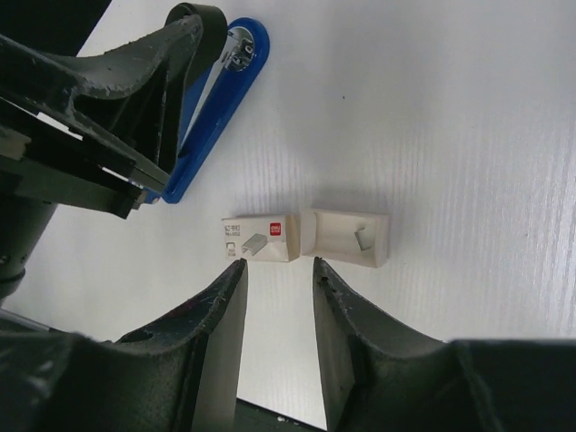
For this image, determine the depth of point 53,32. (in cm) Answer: Approx. 15.5 cm.
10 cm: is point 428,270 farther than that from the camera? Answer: Yes.
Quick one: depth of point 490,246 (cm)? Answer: Approx. 19.0 cm.
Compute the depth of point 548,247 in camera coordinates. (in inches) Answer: Approx. 7.0 in.
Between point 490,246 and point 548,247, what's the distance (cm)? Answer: Approx. 2.6 cm.
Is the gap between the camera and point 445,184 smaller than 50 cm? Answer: Yes.
